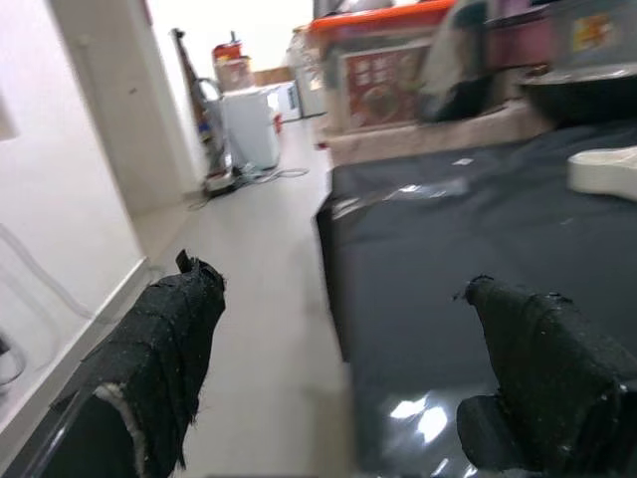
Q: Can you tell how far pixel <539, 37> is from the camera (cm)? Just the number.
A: 94.9
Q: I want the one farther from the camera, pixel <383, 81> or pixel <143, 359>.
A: pixel <383, 81>
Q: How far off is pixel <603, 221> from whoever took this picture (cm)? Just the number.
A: 39.7
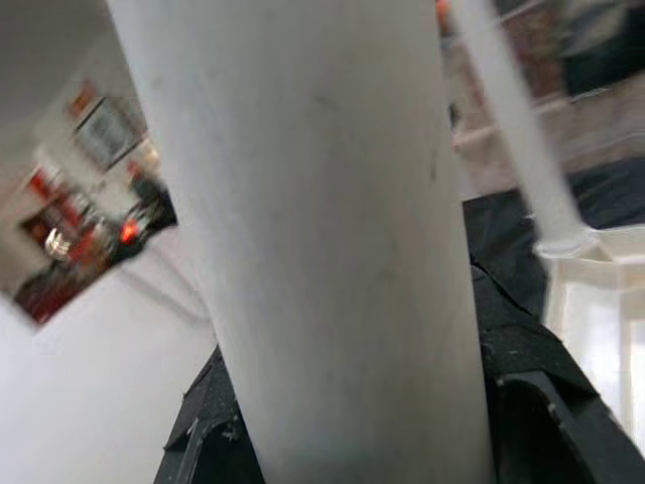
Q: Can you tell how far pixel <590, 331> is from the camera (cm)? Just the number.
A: 35.8
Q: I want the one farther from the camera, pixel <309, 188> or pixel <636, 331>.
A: pixel <636, 331>
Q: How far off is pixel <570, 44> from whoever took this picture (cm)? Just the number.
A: 83.9
